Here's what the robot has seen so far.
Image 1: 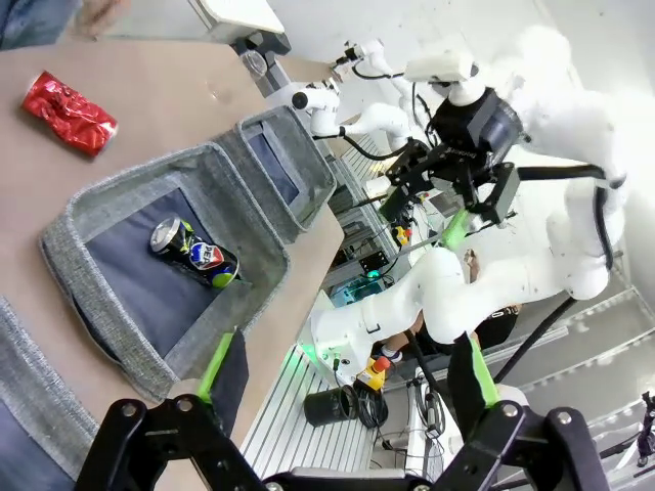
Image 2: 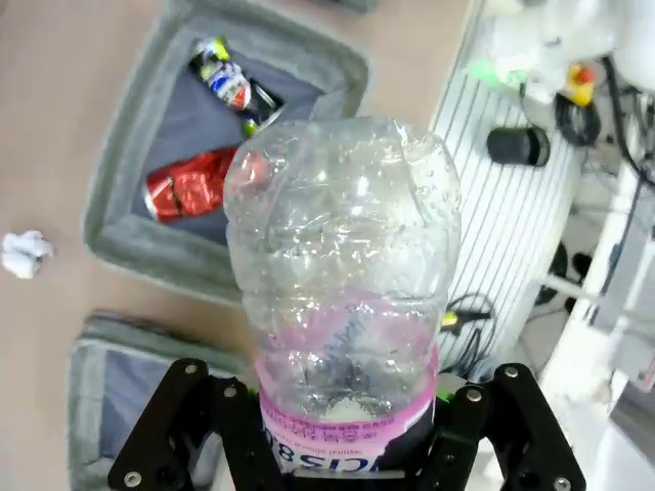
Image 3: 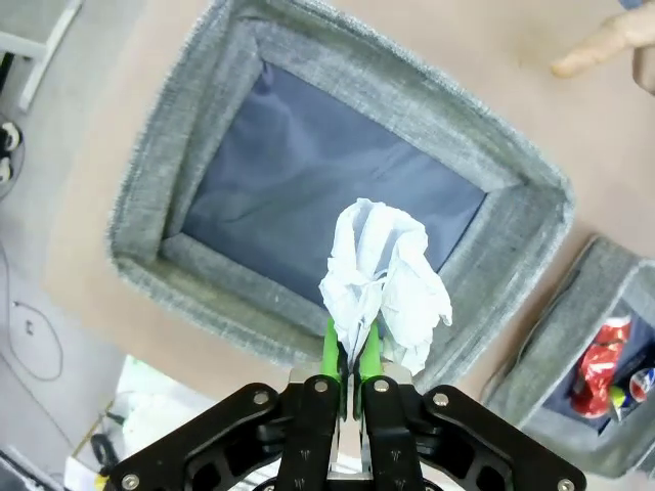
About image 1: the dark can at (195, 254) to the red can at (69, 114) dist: 232 millimeters
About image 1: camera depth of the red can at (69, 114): 325 millimeters
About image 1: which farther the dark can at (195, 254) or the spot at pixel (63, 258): the dark can at (195, 254)
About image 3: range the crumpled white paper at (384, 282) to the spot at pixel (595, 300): 254 millimeters
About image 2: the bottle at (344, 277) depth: 82 millimeters
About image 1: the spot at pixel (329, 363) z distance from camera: 892 millimeters
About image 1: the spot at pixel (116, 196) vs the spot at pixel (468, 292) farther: the spot at pixel (468, 292)
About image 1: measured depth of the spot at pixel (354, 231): 2082 millimeters
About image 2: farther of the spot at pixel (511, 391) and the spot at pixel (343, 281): the spot at pixel (511, 391)
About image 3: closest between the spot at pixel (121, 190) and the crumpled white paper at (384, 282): the crumpled white paper at (384, 282)
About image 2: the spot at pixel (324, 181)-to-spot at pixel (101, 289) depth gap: 304 millimeters
